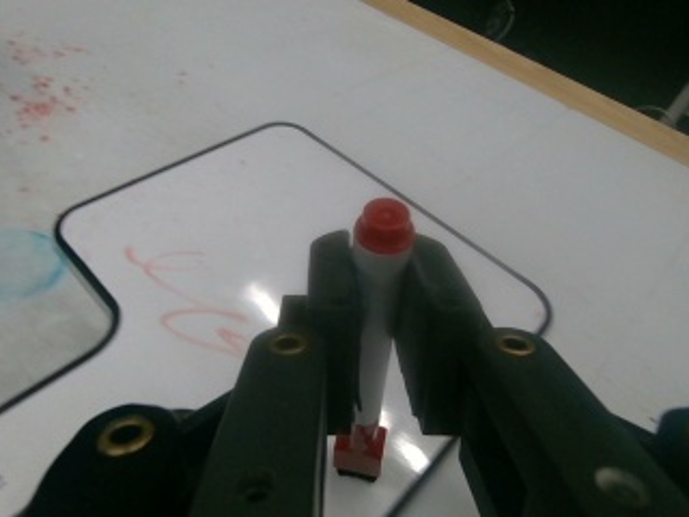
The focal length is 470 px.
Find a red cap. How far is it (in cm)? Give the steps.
Position in the image: (384, 231)
Endpoints: (356, 226), (412, 226)
Apparent span = 412 - 356 = 56 px
Actual span ≈ 1.1 cm
Depth = focal length * actual span / apparent span = 470 * 1.1 / 56 = 9.2 cm
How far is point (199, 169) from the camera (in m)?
0.265
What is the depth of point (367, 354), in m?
0.103
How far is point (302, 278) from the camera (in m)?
0.222
